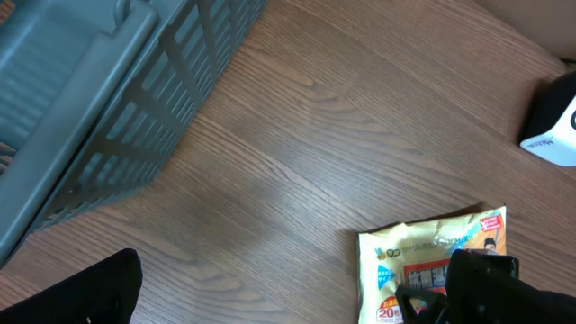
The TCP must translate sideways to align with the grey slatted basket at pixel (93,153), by 4.2 inches to the left.
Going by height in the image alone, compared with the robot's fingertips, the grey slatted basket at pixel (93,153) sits higher.
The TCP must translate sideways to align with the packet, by 6.3 inches to the right.
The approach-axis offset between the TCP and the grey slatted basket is 2.9 inches.
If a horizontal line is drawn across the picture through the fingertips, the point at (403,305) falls below it.
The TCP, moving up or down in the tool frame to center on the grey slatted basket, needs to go 0.3 inches up.
